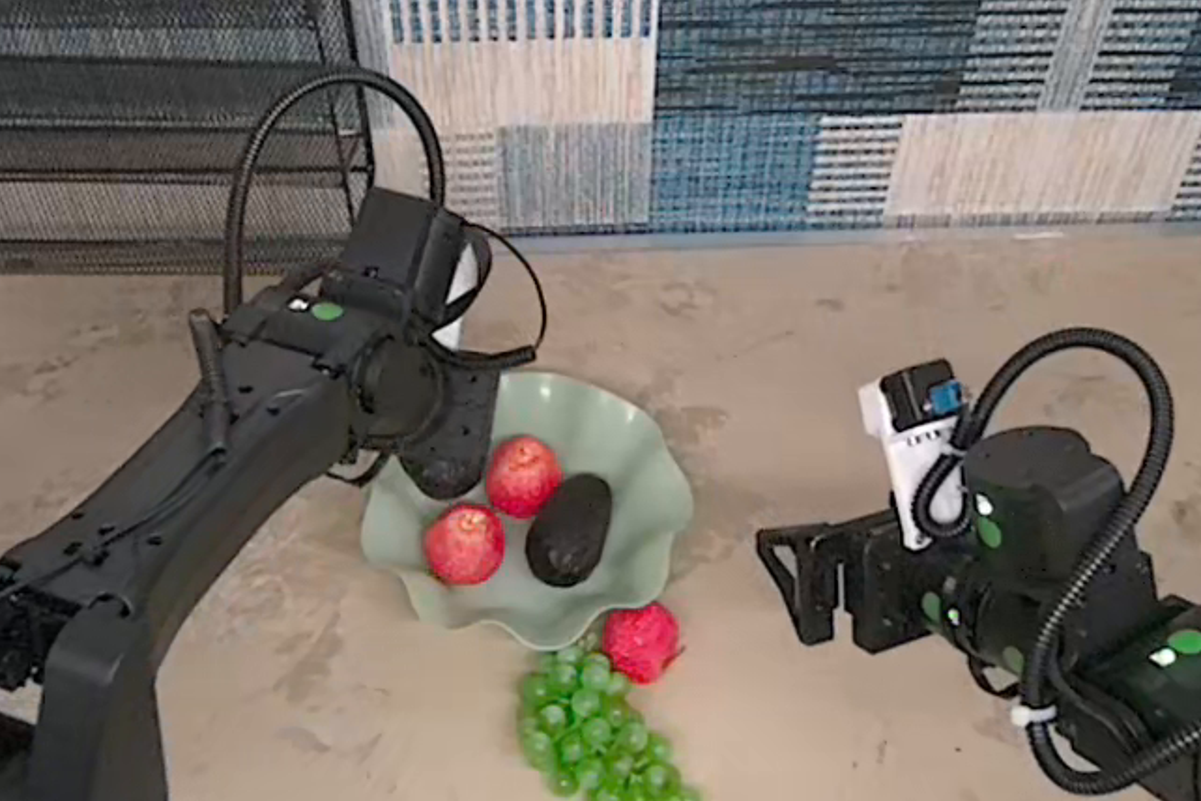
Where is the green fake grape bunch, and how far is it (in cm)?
(578, 723), 90.3 cm
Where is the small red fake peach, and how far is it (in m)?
(642, 642), 0.937 m
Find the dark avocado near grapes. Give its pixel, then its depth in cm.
(565, 538), 98.9 cm
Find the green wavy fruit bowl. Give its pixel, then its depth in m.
(592, 431), 1.047 m
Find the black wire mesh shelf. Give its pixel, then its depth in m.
(73, 60), 1.126 m
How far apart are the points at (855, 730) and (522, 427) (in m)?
0.32
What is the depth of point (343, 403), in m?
0.67
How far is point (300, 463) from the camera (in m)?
0.65
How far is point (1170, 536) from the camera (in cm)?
103.7
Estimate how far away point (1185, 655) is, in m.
0.60
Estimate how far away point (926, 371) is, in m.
0.73
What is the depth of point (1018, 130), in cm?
119.9
